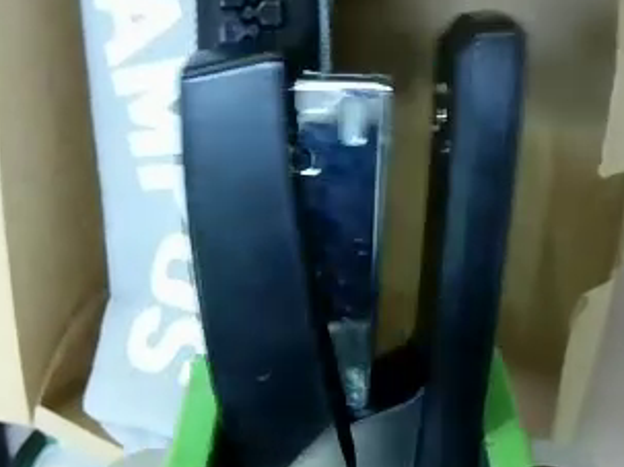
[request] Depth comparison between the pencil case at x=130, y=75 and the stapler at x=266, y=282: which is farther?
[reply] The pencil case
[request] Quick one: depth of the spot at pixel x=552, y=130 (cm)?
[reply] 23.3cm
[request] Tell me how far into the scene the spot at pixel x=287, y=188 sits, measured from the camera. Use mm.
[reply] 113mm
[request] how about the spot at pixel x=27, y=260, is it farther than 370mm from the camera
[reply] No
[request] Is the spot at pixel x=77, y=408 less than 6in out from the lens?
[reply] No
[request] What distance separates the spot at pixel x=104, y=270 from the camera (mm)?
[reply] 271mm
